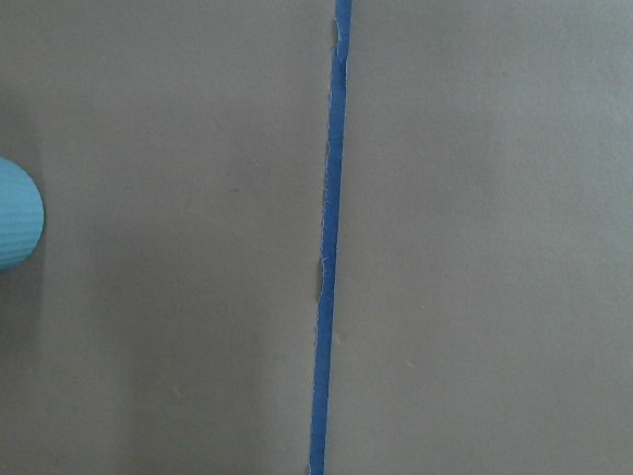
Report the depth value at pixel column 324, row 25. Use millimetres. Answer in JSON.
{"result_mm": 317}
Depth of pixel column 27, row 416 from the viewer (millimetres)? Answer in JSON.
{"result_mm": 337}
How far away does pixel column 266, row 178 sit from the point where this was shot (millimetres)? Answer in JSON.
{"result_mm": 324}
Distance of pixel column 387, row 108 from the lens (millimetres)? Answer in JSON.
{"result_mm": 319}
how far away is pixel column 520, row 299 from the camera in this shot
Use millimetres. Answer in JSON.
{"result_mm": 325}
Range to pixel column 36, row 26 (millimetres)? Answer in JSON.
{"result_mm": 322}
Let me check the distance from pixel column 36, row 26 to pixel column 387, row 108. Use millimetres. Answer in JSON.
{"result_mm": 231}
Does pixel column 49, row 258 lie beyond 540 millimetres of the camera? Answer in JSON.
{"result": false}
